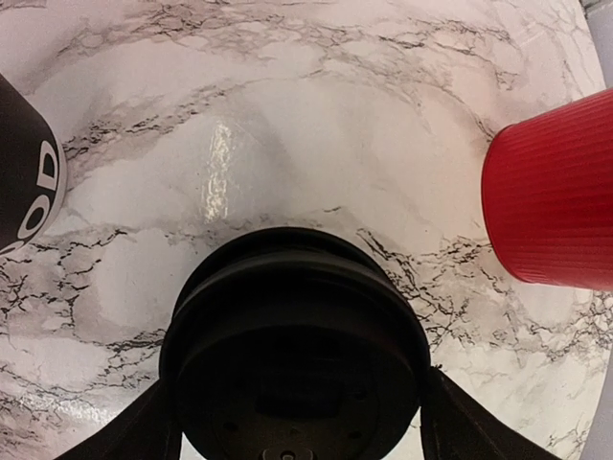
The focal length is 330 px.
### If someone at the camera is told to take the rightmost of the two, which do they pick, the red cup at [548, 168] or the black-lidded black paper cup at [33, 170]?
the red cup

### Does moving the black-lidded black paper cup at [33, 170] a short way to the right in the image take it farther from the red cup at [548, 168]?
no

